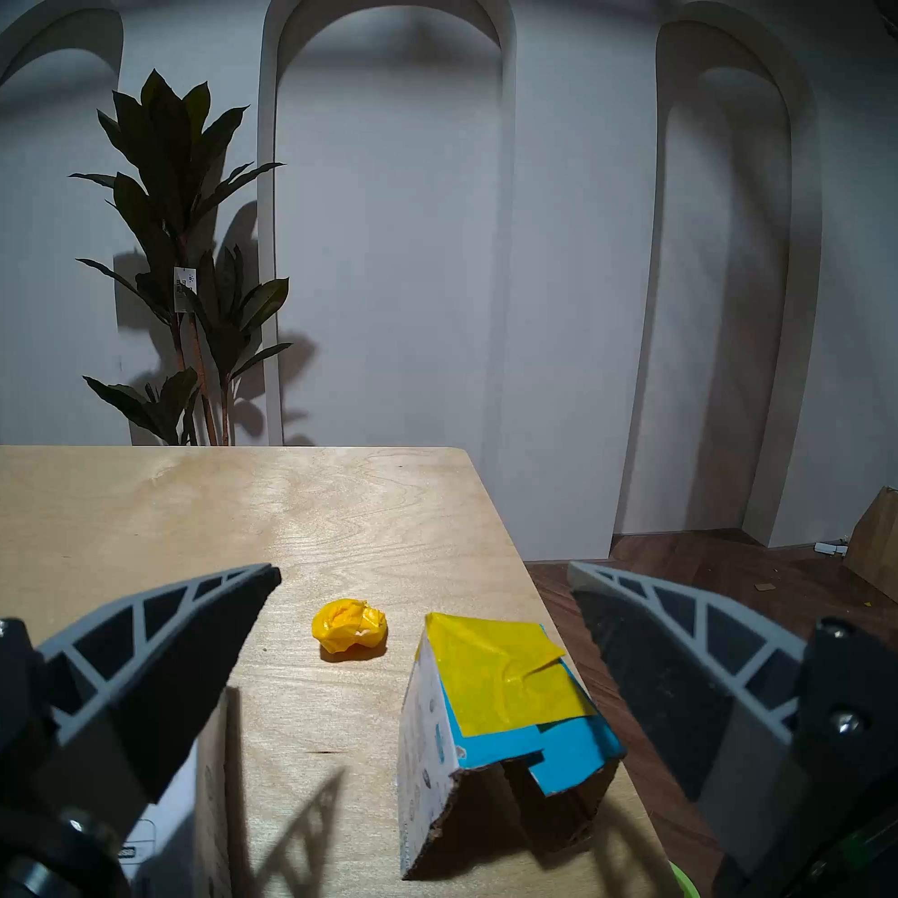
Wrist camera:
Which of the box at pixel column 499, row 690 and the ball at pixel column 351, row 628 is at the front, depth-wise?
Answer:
That's the box.
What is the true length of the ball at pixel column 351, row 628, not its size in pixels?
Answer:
About 1.4 inches.
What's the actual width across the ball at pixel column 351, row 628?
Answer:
1.0 inches
